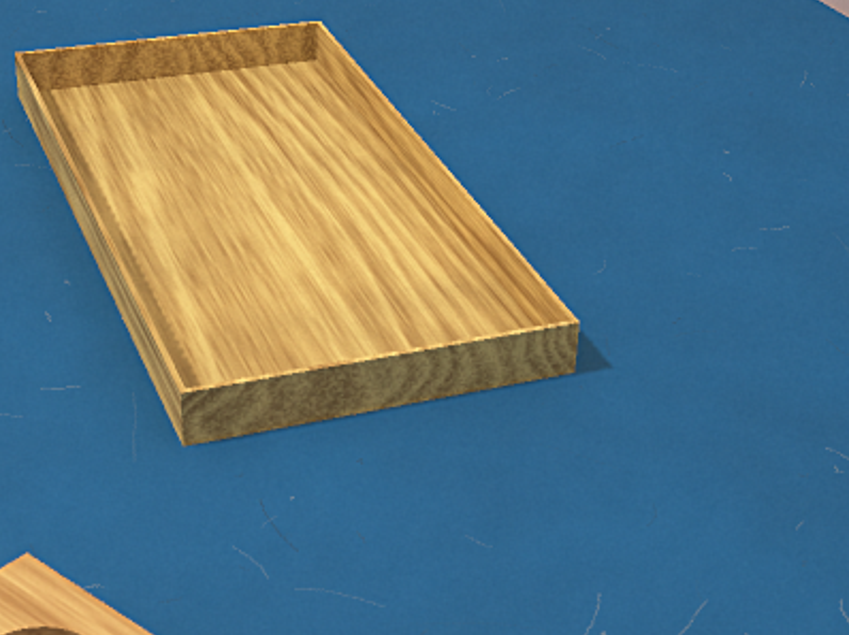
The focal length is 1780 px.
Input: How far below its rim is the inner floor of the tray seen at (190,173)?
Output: 14 mm
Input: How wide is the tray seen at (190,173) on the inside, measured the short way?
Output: 102 mm
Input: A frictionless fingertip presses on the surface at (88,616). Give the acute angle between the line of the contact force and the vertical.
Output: 0 deg
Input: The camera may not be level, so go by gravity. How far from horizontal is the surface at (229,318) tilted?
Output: 0 deg
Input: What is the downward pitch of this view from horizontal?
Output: 31 deg
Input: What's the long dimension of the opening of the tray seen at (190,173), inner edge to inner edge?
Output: 207 mm
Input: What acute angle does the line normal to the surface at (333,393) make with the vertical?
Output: 90 deg
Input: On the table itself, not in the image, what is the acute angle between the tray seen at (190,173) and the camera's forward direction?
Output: 23 deg
